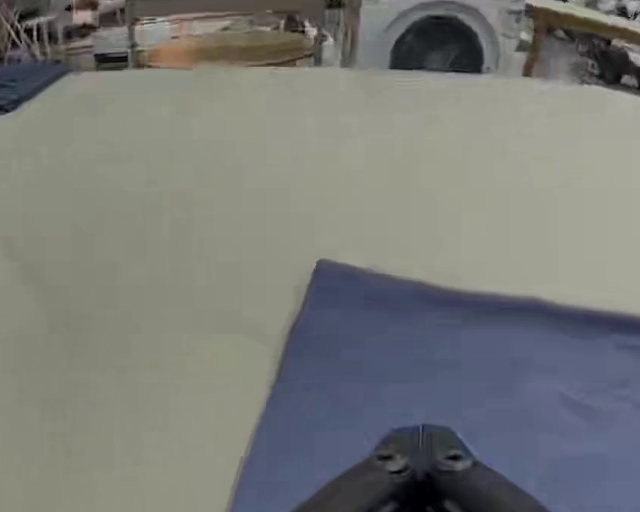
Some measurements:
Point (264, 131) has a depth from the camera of 59.6 cm.
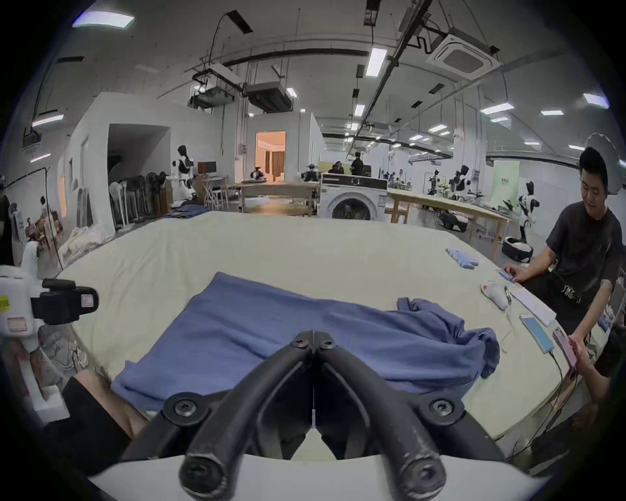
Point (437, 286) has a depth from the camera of 45.7 cm.
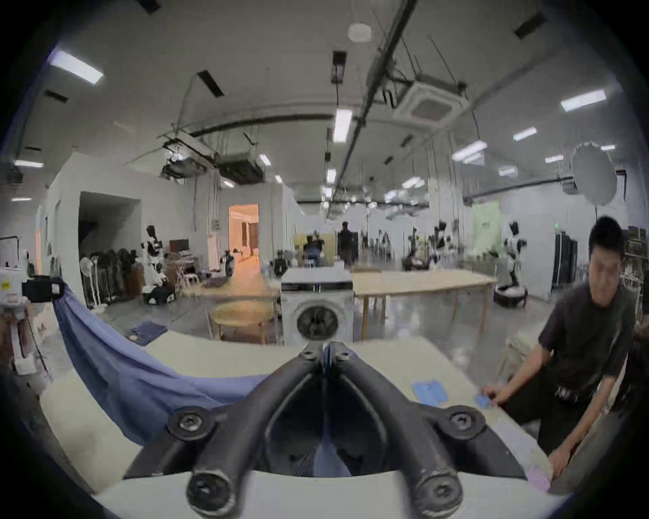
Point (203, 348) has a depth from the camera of 90.8 cm.
